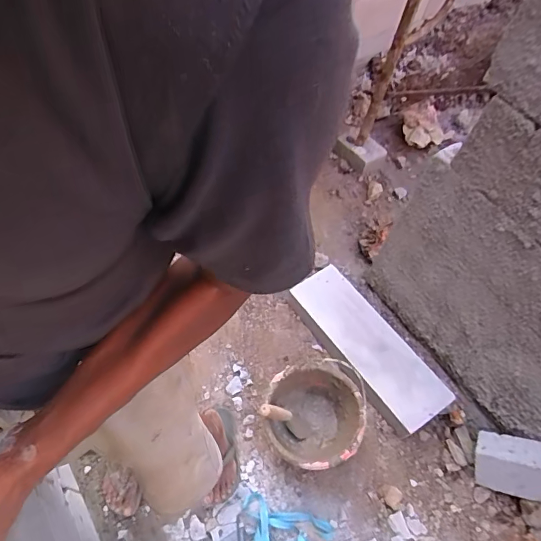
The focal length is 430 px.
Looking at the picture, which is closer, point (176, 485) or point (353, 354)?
point (176, 485)

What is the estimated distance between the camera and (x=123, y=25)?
136 mm

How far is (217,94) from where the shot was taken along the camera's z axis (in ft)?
0.475

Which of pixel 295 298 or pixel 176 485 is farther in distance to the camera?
pixel 295 298

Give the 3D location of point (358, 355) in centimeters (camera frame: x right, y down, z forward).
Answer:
(26.9, 27.2, 137.1)

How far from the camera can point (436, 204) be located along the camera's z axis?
1.200 metres

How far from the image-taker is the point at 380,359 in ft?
4.439

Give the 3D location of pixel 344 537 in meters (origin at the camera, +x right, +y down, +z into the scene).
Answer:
(0.197, 0.716, 1.128)

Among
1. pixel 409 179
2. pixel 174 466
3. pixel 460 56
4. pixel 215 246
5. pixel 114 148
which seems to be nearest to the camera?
pixel 114 148

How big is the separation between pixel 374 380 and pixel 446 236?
460mm

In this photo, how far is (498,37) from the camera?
1.925 meters

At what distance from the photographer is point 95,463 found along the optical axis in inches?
46.07

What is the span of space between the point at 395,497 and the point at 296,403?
1.209 ft

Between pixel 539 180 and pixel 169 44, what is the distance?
3.247ft

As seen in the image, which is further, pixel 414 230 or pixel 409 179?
pixel 409 179

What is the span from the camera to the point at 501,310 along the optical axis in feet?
3.809

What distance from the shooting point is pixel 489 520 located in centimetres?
119.7

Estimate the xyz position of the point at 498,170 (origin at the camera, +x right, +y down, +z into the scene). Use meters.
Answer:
(0.486, -0.209, 1.018)

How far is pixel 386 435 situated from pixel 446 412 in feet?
0.681

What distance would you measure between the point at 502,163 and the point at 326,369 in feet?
2.109

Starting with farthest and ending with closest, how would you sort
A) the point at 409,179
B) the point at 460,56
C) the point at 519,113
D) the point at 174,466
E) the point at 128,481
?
the point at 460,56 > the point at 409,179 > the point at 128,481 > the point at 519,113 > the point at 174,466

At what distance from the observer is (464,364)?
1340 millimetres

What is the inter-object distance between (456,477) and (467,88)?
149.0 cm
